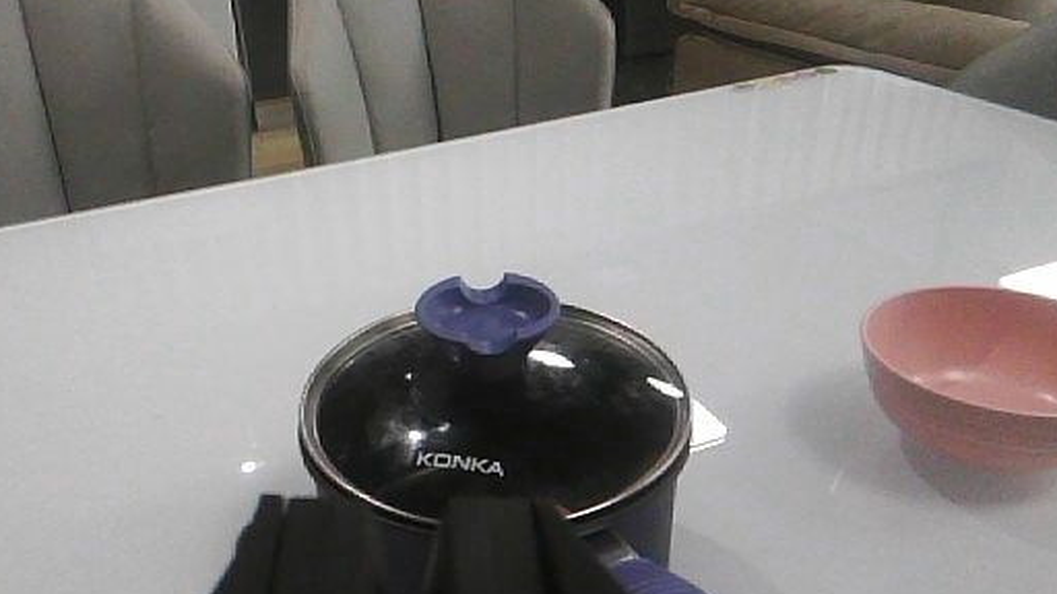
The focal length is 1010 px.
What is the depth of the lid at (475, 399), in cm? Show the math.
Real span ≈ 17.1 cm
Edge pixels: (303, 407), (686, 391)
Span in the image = √((686 - 303)² + (407 - 391)²) = 383 px
Depth = focal length · real span / span in the image = 1010 · 17.1 / 383 = 45.1 cm
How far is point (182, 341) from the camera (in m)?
0.705
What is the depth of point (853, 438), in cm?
55.6
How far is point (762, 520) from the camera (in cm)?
50.2
